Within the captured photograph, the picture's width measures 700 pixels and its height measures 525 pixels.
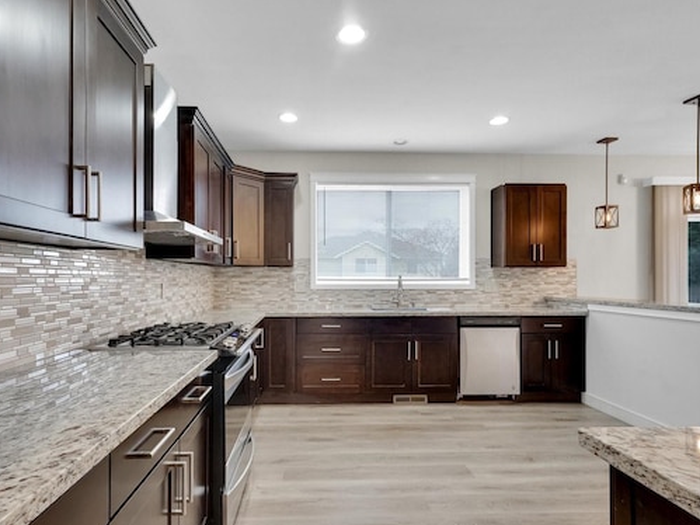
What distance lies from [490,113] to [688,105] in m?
1.54

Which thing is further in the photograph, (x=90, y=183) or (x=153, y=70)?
(x=153, y=70)

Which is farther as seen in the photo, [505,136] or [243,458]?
[505,136]

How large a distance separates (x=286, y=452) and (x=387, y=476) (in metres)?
0.74

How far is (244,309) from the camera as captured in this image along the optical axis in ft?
14.7

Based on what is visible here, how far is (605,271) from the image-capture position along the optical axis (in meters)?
5.20

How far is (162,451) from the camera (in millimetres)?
1266

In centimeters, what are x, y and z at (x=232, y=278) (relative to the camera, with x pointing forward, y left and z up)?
(472, 129, -18)

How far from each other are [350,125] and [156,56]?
180cm

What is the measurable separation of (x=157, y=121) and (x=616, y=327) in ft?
13.1

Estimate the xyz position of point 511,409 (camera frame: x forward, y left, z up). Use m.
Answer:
(4.22, -1.49, -1.37)

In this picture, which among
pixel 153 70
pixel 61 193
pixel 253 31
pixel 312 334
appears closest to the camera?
pixel 61 193

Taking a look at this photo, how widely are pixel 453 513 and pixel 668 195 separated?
182 inches

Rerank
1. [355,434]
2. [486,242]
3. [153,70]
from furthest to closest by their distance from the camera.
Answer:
[486,242] > [355,434] > [153,70]

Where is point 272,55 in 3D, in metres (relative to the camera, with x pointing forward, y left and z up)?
(2.71, 0.48, 1.27)

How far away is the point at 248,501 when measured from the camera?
7.62ft

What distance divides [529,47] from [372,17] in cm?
100

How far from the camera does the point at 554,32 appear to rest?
2.57 m

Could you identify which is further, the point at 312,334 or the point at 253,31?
the point at 312,334

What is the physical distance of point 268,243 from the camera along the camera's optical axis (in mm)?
4485

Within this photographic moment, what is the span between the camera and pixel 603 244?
17.1 feet

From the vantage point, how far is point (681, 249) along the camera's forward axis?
202 inches

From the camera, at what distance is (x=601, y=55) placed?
2.86 metres
